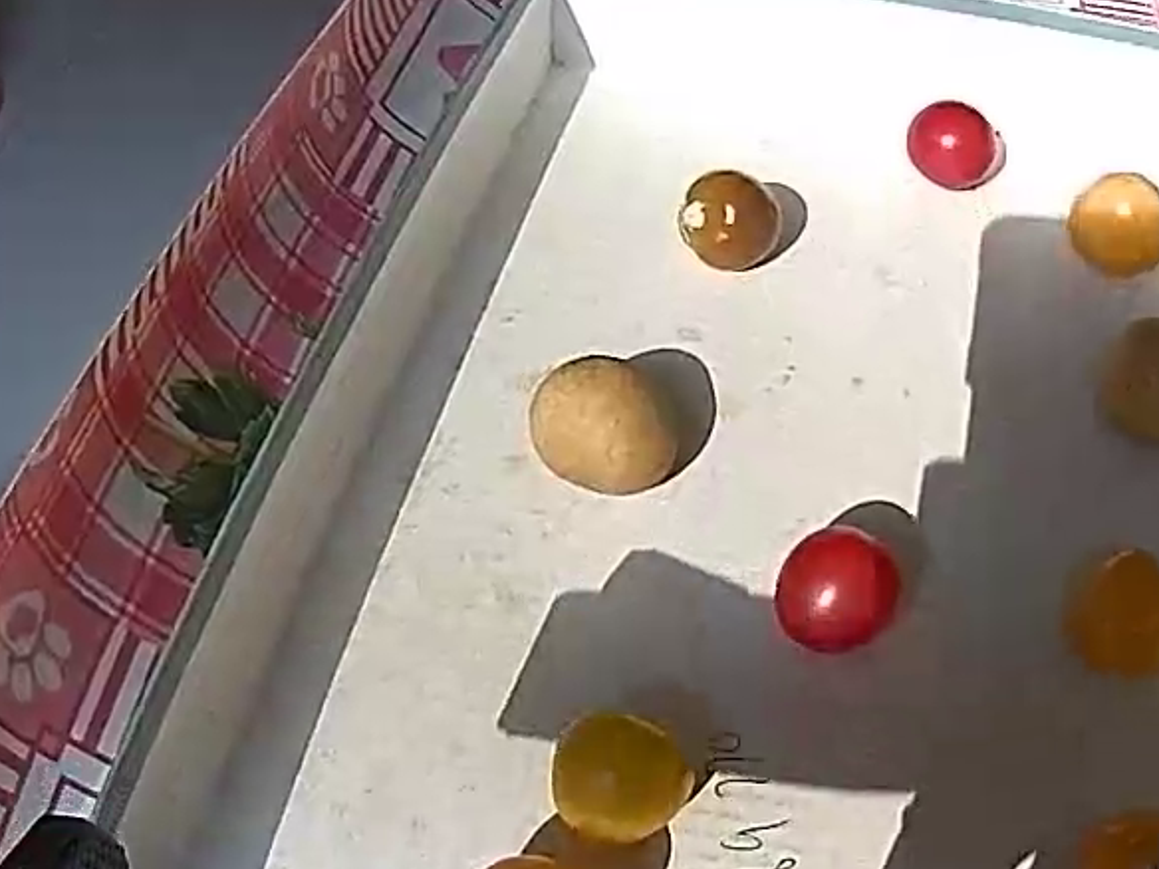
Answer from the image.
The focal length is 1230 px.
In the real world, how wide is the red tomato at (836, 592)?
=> Approximately 21 mm.
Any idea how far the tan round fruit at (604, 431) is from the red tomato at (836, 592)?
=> About 50 mm apart.
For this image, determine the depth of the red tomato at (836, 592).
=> Close to 198 mm.
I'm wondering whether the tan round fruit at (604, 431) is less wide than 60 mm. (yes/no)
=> yes
